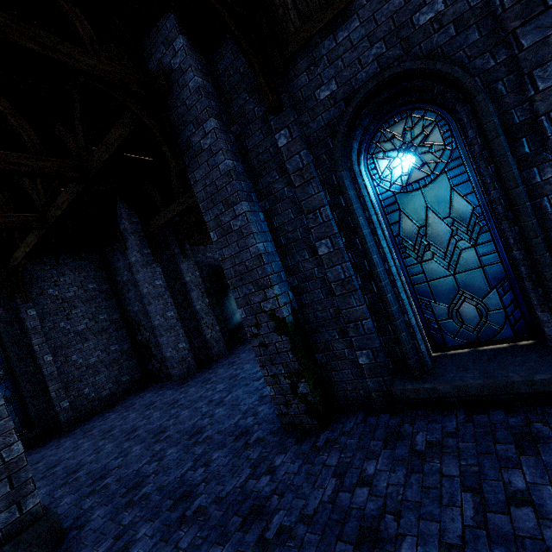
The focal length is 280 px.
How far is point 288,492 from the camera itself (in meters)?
3.67

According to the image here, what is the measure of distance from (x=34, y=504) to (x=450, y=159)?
8.08 meters

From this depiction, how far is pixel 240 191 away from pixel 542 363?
15.8 feet

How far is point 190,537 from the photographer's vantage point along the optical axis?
3.52 meters

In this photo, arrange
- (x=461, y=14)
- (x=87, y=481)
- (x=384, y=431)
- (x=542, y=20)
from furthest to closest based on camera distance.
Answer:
(x=87, y=481) → (x=384, y=431) → (x=461, y=14) → (x=542, y=20)

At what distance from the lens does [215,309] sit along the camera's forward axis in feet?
48.6

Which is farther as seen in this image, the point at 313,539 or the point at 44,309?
the point at 44,309

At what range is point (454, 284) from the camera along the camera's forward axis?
13.5 ft

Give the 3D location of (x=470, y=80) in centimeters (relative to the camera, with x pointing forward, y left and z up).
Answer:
(311, -219, 220)

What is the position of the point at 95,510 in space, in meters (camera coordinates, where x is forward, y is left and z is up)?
(4.88, 3.19, -4.14)

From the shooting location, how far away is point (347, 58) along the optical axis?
13.0 feet

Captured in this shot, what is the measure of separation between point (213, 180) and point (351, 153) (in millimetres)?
2416

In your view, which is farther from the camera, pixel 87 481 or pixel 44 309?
pixel 44 309

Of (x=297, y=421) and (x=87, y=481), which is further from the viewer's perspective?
(x=87, y=481)

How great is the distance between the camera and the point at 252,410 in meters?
6.50

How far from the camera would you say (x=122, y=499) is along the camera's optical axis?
4.89 meters

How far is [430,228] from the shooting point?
4145 mm

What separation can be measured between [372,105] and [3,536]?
26.5 feet

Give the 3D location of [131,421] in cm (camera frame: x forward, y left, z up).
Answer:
(904, 473, -476)

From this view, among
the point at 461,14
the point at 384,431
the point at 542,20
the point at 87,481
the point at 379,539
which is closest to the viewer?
the point at 379,539

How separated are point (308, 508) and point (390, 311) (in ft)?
8.83

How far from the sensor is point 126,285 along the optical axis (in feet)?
43.8

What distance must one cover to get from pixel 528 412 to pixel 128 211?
13.8 m
